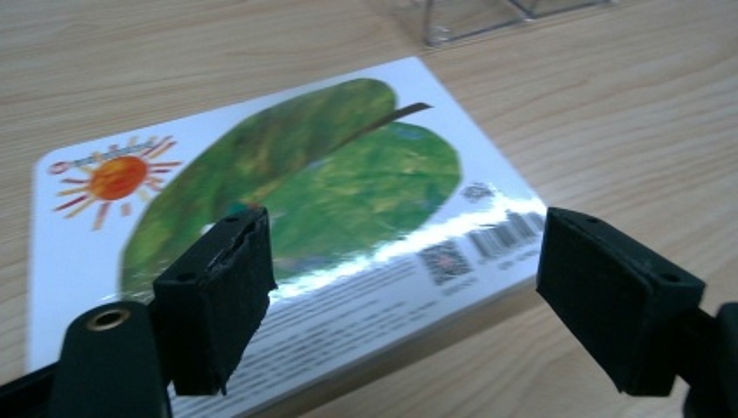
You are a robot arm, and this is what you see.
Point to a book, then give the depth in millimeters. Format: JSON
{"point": [288, 216], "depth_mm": 143}
